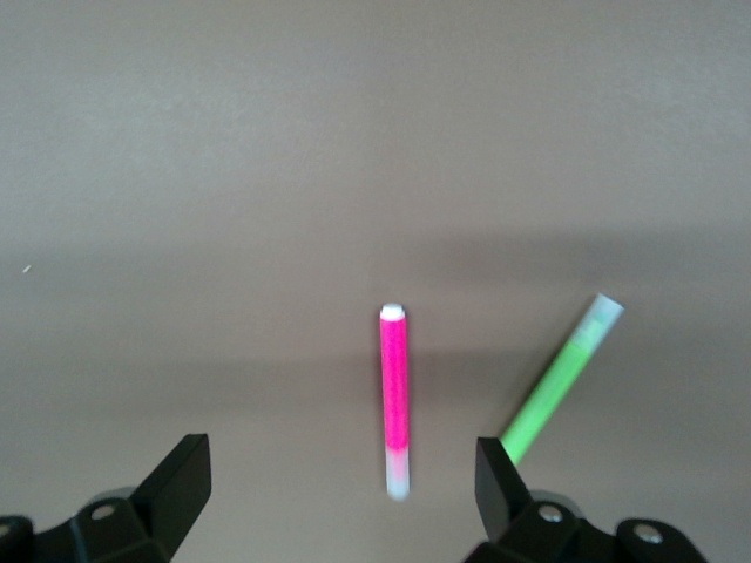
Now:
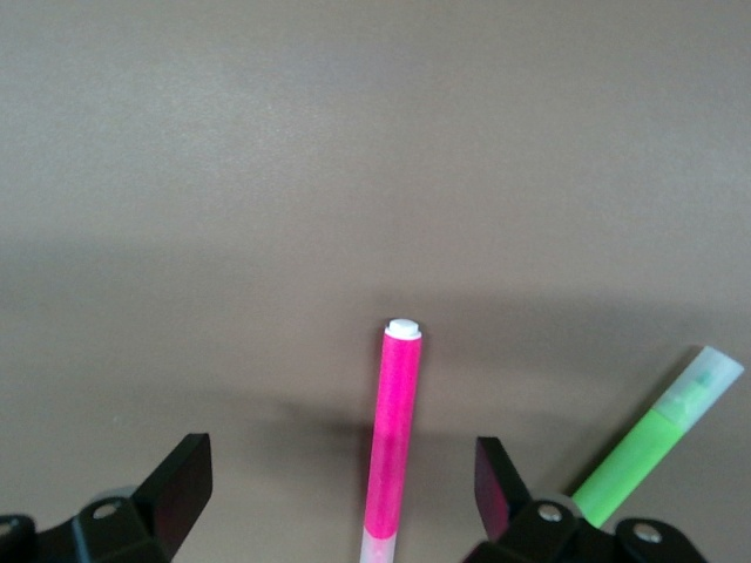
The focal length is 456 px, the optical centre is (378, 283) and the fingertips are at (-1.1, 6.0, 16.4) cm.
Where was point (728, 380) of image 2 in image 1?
[616, 316]
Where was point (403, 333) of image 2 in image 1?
[392, 315]
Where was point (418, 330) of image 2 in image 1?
[402, 310]
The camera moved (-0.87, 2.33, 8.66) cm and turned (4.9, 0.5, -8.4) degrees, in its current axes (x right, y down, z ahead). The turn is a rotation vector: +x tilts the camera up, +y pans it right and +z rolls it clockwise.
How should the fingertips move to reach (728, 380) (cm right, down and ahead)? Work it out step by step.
In image 1: (616, 316)
Lens distortion: small
With the camera's turn undone = (616, 316) rotated by (-4.9, -0.5, 8.4) degrees = (604, 390)
Shift in x = 604 - 728 = -124 px
Pixels from centre = 604 - 378 = 226 px
Depth = (focal length · move right - pixels from centre · move ahead) / shift = (456 · (-0.87) - 226 · 8.66) / (-124) = (-396.72 - 1957.16) / (-124) = -2353.88 / (-124) = 19.0 cm
Right of the camera ≈ 14.8 cm
Down from the camera ≈ 4.1 cm
Offset = (right, down, depth) - fingertips = (14.8, 4.1, 19.0) - (-1.1, 6.0, 16.4) = (15.9, -1.9, 2.6) cm
Between the fingers? no
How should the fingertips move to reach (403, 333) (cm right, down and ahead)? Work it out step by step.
In image 1: (392, 315)
Lens distortion: small
With the camera's turn undone = (392, 315) rotated by (-4.9, -0.5, 8.4) degrees = (380, 356)
Shift in x = 380 - 403 = -23 px
Pixels from centre = 380 - 378 = 2 px
Depth = (focal length · move right - pixels from centre · move ahead) / shift = (456 · (-0.87) - 2 · 8.66) / (-23) = (-396.72 - 17.32) / (-23) = -414.04 / (-23) = 18.0 cm
Right of the camera = (x - centre x) · depth / focal length = (403 - 378) · 18.0 / 456 = 1.0 cm
Down from the camera = (y - centre y) · depth / focal length = (333 - 283) · 18.0 / 456 = 2.0 cm
Offset = (right, down, depth) - fingertips = (1.0, 2.0, 18.0) - (-1.1, 6.0, 16.4) = (2.1, -4.0, 1.6) cm
Between the fingers? no
